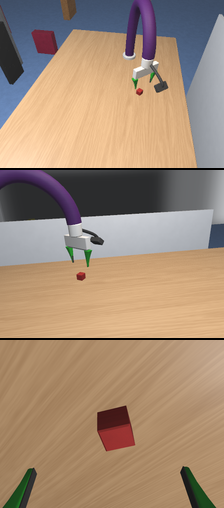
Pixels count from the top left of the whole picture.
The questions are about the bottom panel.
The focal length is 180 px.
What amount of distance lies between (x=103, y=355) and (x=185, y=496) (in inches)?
10.34

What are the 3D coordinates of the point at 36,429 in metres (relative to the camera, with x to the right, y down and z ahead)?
(-0.074, 0.005, 0.179)

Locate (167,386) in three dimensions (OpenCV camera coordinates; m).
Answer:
(0.048, -0.032, 0.155)

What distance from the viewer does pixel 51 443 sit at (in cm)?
19.4

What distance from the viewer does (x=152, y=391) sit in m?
0.158

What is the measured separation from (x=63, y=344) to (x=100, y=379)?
0.038 meters

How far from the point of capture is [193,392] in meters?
0.161

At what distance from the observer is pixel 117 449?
0.679 feet

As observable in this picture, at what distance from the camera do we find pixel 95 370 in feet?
0.465

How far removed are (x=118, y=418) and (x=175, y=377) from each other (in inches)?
2.26

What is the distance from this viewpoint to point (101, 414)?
0.538ft

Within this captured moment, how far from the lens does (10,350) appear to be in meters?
0.129

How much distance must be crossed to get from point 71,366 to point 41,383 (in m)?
0.029

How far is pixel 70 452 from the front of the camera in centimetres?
20.6

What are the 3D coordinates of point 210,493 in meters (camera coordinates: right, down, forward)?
(0.158, 0.111, 0.291)

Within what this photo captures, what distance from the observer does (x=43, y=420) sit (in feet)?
0.567
